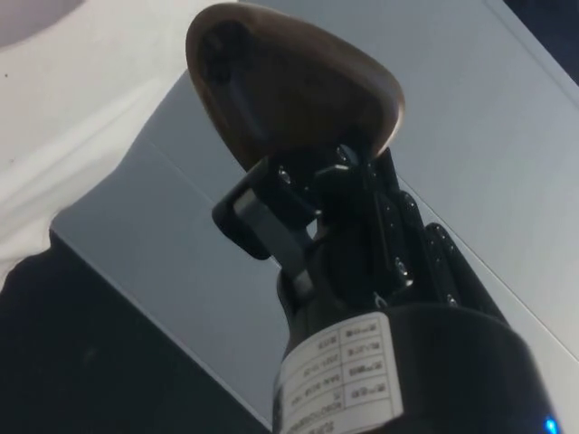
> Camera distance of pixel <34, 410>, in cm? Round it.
~128 centimetres.
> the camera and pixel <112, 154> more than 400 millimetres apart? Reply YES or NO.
YES.
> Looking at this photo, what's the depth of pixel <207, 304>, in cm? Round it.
~149 centimetres.
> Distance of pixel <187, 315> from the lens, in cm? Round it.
~152 centimetres.
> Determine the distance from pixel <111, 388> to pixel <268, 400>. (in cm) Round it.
~44 centimetres.
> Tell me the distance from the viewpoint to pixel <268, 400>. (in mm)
~1579 millimetres.
